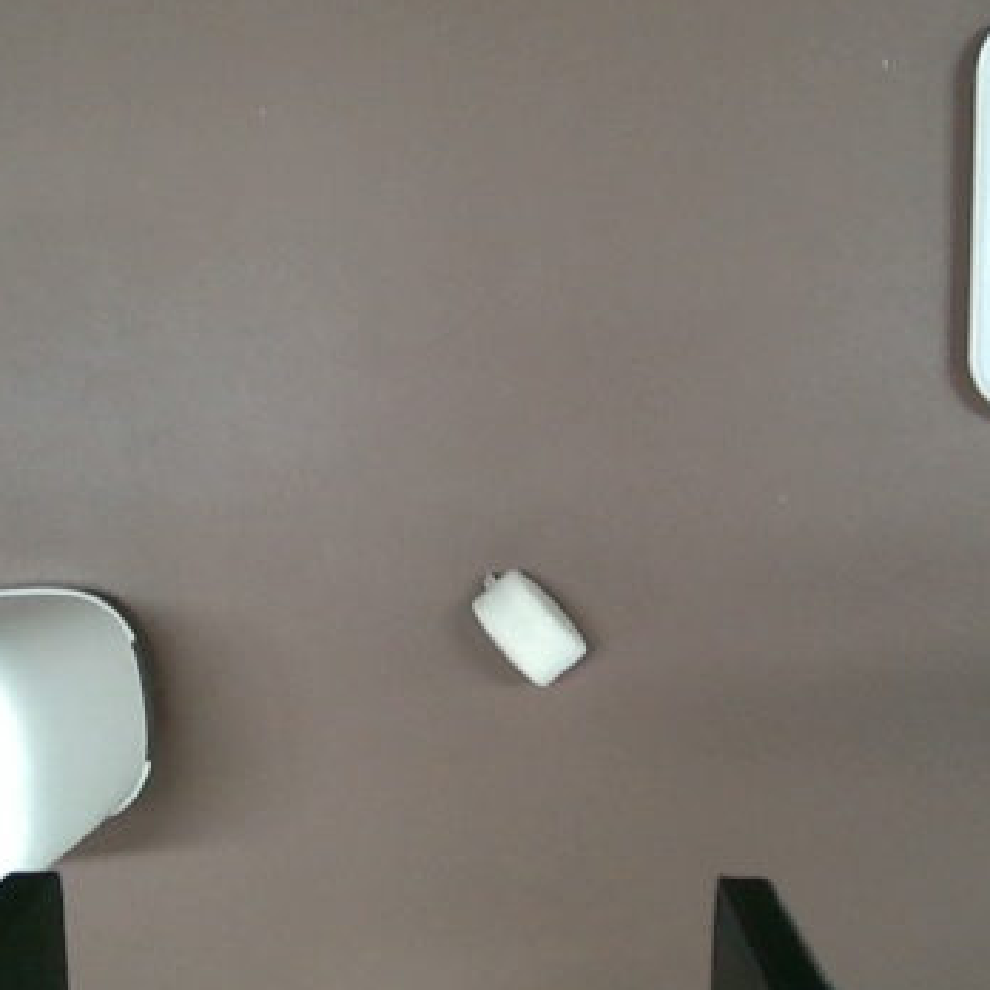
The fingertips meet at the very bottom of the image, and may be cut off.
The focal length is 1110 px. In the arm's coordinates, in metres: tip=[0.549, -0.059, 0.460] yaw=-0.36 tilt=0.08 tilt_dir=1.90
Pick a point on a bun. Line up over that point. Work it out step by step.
Bun: at (527, 627)
Spot straight below the gripper: (483, 619)
Error right in the image: about 0.024 m
Error up in the image: about -0.004 m
Image right, in the arm's axes = (cos(yaw), sin(yaw)) = (cos(-0.36), sin(-0.36)) = (0.936, -0.352)
Image up, in the arm's axes = (-sin(yaw), cos(yaw)) = (0.352, 0.936)
Move = error right * image right + error up * image up = 0.024 * (0.936, -0.352) + (-0.004) * (0.352, 0.936) = (0.021, -0.012) m
Goal = tip + move = (0.549, -0.059) + (0.021, -0.012) = (0.570, -0.071) m
Length of the move = sqrt(0.021^2 + (-0.012)^2) = 0.024 m
Lined up already (within 0.02 m)? 0.024 >= 0.02, so no
